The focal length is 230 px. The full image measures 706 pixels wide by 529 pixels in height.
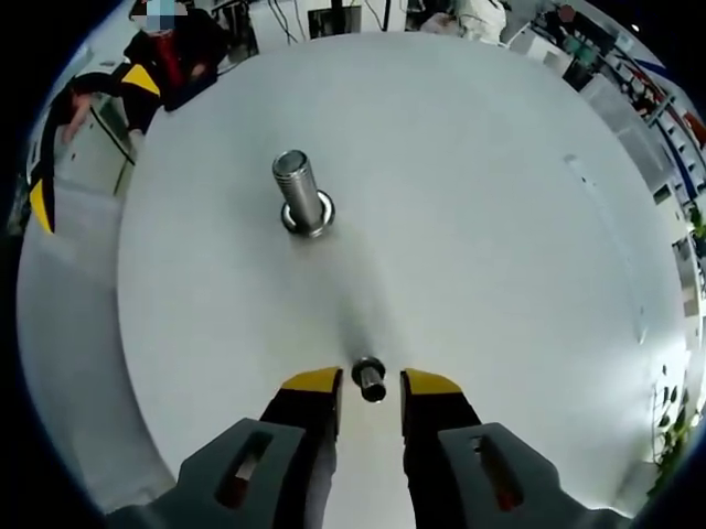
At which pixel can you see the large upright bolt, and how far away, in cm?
(303, 193), 11.4 cm

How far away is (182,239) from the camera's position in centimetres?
16.0

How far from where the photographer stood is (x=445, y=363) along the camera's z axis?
0.448 ft

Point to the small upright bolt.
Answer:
[370, 378]

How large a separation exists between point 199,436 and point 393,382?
160 millimetres

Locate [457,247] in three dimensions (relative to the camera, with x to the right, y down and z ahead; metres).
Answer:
(0.069, -0.016, 0.159)

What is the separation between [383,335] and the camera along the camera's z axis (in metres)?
0.14

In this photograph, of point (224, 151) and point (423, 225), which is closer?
point (423, 225)

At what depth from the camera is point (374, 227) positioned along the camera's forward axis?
0.16 metres

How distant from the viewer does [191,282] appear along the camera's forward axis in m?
0.15

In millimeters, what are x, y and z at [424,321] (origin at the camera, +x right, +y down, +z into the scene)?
(40, 33, 144)

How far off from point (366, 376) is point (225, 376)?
0.10 m

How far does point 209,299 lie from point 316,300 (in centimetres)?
8.3

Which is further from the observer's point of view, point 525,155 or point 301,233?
point 525,155

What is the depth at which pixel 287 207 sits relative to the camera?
14.9 centimetres

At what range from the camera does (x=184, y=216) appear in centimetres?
16.7

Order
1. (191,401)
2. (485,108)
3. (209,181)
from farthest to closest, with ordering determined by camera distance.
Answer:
(485,108) → (209,181) → (191,401)

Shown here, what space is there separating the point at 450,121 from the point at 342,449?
305 mm

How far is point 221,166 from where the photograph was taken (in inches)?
7.14
